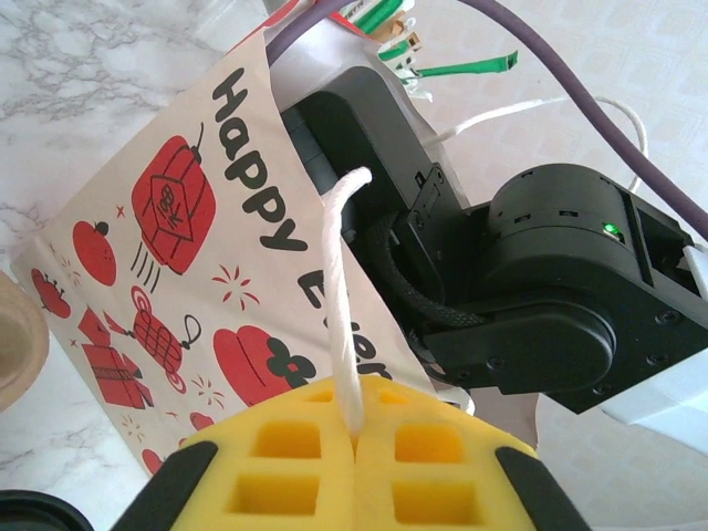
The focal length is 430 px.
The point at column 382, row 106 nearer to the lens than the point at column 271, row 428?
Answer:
no
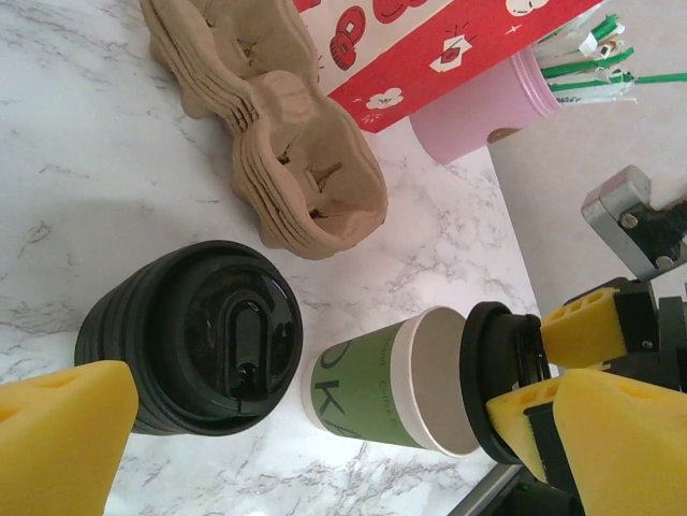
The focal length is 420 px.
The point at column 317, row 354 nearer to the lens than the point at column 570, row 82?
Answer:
yes
